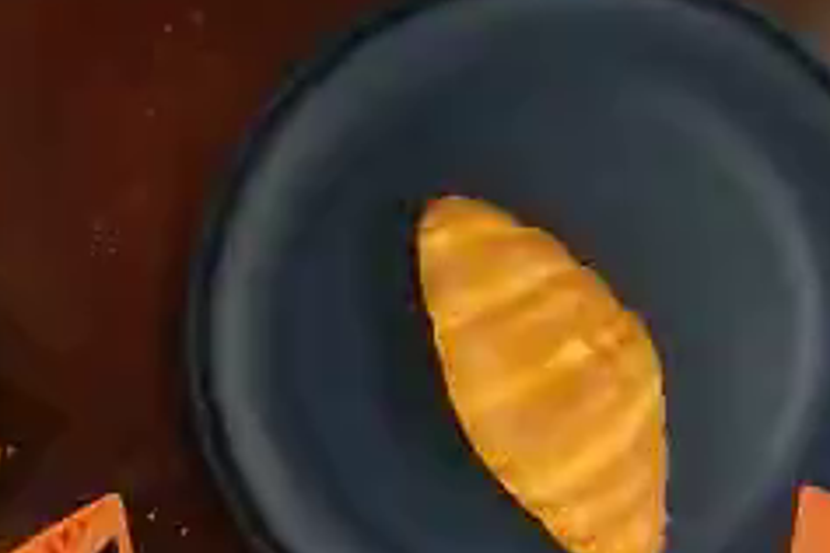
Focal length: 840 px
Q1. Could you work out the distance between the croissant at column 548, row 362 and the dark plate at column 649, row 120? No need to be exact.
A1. about 10 centimetres

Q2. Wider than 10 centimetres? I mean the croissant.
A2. no

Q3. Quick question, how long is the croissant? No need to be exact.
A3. about 12 centimetres

